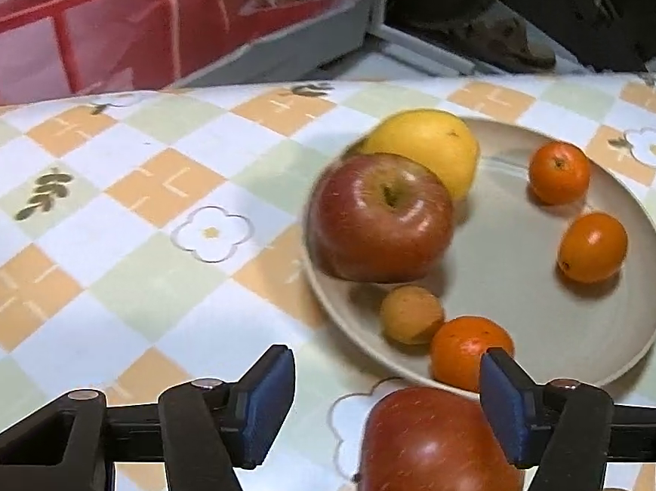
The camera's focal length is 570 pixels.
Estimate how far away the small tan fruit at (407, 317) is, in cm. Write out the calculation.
True span ≈ 2.8 cm
Endpoints: (391, 342), (426, 290)
Apparent span = √((426 - 391)² + (342 - 290)²) = 63 px
Depth = focal length × true span / apparent span = 570 × 2.8 / 63 = 25.3 cm
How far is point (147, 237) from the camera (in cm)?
29.4
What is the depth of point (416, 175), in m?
0.257
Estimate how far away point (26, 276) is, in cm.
26.5
